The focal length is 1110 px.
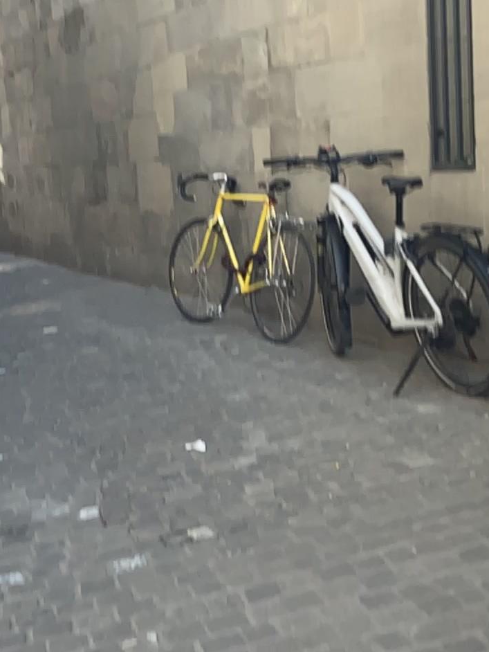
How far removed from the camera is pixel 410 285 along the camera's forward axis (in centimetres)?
491

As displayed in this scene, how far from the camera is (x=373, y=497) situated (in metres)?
3.68

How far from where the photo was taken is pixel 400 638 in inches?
107

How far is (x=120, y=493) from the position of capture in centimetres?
403

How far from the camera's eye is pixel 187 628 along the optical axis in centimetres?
291

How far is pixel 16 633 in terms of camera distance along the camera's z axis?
9.87 feet

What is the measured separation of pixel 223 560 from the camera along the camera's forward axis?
332 centimetres
